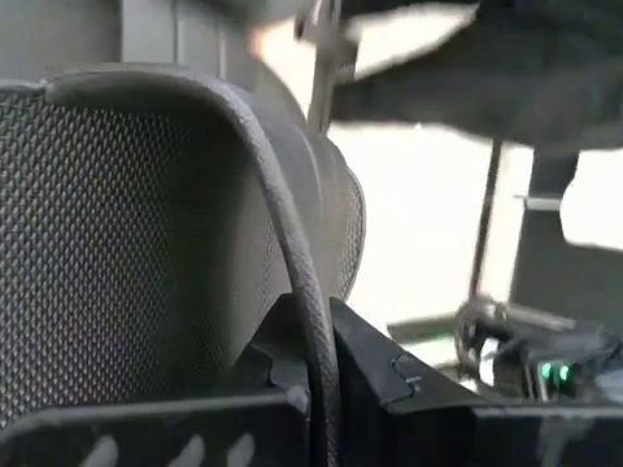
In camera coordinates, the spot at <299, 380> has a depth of 0.064 m.
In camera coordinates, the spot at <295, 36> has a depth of 0.307 m.
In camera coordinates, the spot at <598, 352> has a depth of 0.389 m.
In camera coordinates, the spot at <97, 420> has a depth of 0.034 m.
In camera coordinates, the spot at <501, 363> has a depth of 0.427 m.
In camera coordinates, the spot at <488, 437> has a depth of 0.037 m.
